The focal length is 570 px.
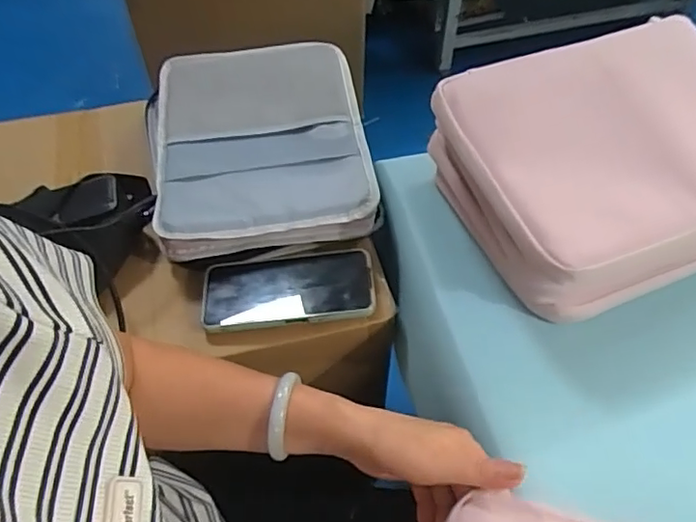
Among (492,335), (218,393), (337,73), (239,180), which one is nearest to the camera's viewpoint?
(218,393)

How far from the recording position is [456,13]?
1.867 meters

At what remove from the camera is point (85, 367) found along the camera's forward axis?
10.03 inches

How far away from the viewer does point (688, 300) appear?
511mm

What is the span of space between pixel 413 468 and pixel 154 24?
120.7 cm

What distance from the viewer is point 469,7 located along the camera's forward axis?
1.934 metres

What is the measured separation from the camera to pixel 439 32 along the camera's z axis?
1964 mm

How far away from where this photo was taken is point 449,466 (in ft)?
1.262

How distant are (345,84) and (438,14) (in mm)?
1451

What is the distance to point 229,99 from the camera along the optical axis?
2.097 feet

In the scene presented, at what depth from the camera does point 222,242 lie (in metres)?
0.549

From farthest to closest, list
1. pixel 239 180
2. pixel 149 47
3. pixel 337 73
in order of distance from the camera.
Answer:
pixel 149 47 → pixel 337 73 → pixel 239 180

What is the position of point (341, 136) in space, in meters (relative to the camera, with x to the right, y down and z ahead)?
(-0.007, -0.131, 0.604)

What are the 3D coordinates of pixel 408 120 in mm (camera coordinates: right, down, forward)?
(182, -422, 1709)

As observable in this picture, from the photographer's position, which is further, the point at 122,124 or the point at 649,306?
the point at 122,124

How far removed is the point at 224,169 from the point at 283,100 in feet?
0.368

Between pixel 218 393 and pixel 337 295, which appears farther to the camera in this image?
pixel 337 295

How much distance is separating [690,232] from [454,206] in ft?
0.672

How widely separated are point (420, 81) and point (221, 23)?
636 millimetres

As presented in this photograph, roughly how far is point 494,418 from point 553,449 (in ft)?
0.168

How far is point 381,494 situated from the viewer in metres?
0.617

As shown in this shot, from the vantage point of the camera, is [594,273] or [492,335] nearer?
[594,273]

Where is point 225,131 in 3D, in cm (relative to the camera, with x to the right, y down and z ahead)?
(-13.2, -13.9, 61.5)
